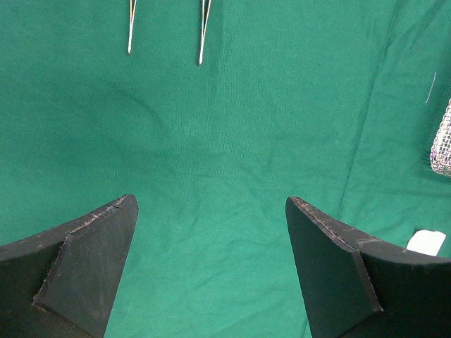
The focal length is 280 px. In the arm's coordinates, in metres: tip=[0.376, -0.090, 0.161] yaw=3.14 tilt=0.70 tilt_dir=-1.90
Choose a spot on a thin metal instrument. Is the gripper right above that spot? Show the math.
Thin metal instrument: pixel (204, 17)
Going straight down, the gripper lands at: (179, 156)
Offset right in the picture ≈ 0.027 m
Offset up in the picture ≈ 0.133 m
Picture right, in the arm's axes = (cos(yaw), sin(yaw)) = (cos(3.14), sin(3.14)) = (-1.000, 0.002)
Picture up, in the arm's axes = (-sin(yaw), cos(yaw)) = (-0.002, -1.000)
Move = offset right * picture right + offset up * picture up = 0.027 * (-1.000, 0.002) + 0.133 * (-0.002, -1.000) = (-0.027, -0.133) m
New position = tip + move = (0.376, -0.090) + (-0.027, -0.133) = (0.349, -0.223) m
Length of the move = sqrt((-0.027)^2 + (-0.133)^2) = 0.136 m
Lined up (within 0.02 m)? 0.136 >= 0.02, so no
